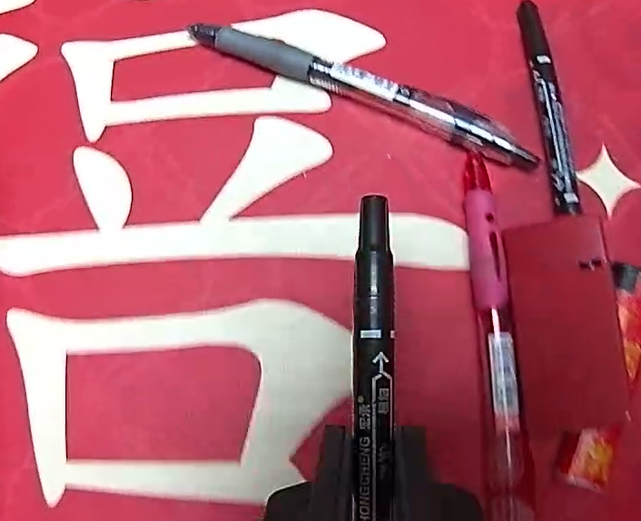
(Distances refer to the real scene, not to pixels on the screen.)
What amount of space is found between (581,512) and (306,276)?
0.124 metres

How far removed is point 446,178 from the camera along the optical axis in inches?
7.46

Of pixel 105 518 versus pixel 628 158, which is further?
pixel 628 158

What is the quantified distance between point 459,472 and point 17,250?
17.8cm

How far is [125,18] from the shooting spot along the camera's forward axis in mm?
214

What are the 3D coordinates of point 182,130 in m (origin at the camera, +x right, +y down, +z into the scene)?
(-0.051, -0.048, 0.199)

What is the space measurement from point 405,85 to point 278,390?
4.49 inches

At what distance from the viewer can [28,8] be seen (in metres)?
0.221

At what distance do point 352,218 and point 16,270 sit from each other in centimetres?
12.7

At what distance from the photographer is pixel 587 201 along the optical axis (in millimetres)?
185

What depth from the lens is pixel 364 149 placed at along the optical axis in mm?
193

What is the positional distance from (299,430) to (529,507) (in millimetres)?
79

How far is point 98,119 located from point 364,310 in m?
0.141

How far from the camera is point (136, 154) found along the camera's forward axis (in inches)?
7.77

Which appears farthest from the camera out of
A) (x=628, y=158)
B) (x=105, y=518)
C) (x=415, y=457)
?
(x=628, y=158)

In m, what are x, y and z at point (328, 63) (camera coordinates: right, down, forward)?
(0.002, -0.071, 0.194)

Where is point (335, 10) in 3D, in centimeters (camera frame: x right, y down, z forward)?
(0.4, -10.1, 20.9)

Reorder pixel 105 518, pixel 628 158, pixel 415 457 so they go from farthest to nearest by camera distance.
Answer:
pixel 628 158 → pixel 105 518 → pixel 415 457

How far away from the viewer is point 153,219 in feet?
0.626

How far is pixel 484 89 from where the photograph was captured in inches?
7.78

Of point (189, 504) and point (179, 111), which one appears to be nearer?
point (189, 504)

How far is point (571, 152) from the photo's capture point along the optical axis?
189mm

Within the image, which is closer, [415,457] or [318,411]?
[415,457]
